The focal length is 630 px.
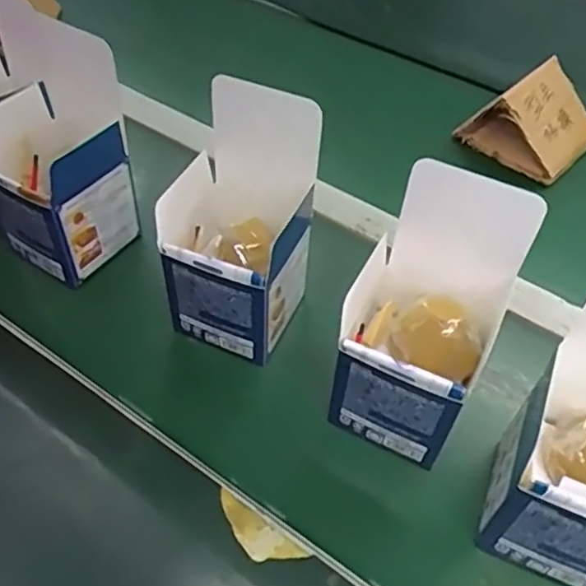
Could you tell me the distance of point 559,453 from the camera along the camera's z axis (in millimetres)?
373

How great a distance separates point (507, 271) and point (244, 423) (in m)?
0.31

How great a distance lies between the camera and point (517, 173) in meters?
0.66

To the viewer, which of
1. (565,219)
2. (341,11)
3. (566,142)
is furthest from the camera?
(341,11)

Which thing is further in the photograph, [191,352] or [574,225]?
[574,225]

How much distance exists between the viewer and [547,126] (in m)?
0.63

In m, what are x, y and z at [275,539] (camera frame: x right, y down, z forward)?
(-0.011, 0.156, 0.402)

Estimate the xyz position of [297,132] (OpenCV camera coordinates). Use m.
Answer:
(0.003, -0.106, 0.415)

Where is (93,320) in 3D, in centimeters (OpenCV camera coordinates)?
(-17.2, 2.4, 54.4)

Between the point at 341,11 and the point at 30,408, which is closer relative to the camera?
the point at 30,408

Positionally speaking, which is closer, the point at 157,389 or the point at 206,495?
the point at 206,495

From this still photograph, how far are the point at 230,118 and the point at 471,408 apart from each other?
27.9 cm

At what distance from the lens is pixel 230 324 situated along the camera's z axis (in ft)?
1.52

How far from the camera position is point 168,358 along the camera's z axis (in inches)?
22.21

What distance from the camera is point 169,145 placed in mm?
664

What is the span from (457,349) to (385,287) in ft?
0.24

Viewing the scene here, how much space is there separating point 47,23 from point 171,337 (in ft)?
0.87

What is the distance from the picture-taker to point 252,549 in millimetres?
396

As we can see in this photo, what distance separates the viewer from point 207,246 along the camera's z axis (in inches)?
18.58

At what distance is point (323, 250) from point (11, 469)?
0.30m

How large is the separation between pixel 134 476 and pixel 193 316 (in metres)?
0.12

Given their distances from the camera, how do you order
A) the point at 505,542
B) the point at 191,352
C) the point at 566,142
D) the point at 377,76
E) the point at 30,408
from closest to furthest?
the point at 505,542 → the point at 30,408 → the point at 191,352 → the point at 566,142 → the point at 377,76

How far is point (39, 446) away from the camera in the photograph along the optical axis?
0.42 meters
